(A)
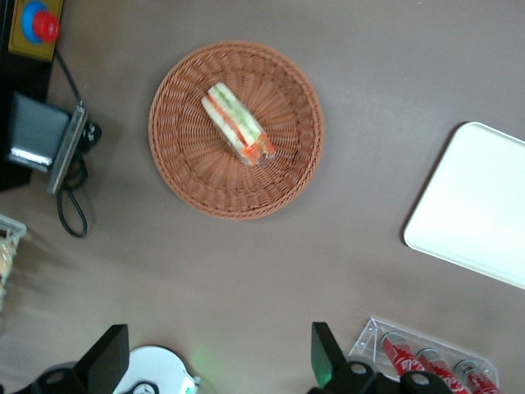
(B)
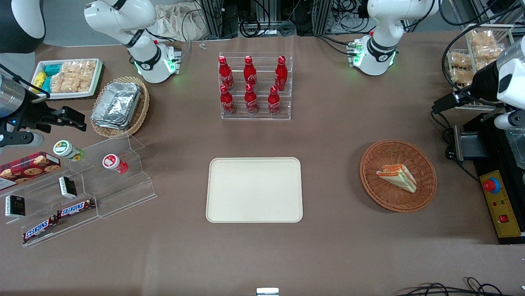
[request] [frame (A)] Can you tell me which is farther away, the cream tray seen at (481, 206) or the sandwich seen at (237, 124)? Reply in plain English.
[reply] The cream tray is the more distant one.
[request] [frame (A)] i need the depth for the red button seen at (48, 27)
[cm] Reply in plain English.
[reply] It's 48.7 cm away.
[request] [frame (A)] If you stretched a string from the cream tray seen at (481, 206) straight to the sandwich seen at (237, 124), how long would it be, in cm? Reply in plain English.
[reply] 51.0 cm
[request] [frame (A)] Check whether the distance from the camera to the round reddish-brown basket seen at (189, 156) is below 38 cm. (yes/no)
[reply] no
